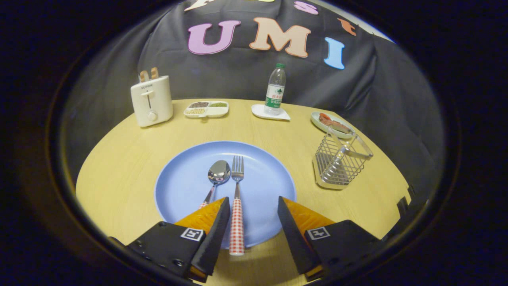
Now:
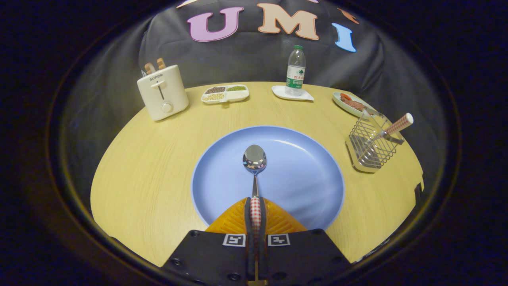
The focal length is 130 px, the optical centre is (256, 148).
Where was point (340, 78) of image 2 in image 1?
[324, 97]
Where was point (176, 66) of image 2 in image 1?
[167, 78]
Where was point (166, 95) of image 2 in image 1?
[153, 104]
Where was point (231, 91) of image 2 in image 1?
[212, 107]
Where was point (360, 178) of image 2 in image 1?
[323, 195]
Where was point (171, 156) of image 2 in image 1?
[148, 160]
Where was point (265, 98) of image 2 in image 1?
[243, 116]
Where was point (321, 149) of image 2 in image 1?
[280, 165]
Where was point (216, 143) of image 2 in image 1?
[185, 153]
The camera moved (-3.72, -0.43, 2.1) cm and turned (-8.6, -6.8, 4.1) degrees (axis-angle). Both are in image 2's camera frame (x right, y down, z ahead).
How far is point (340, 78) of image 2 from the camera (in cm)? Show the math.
Match in image 1: (324, 97)
Lens distortion: too large to triangulate
Estimated depth ≈ 58.1 cm
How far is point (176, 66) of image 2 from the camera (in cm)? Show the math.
Match in image 1: (167, 78)
Lens distortion: too large to triangulate
Estimated depth ≈ 22.9 cm
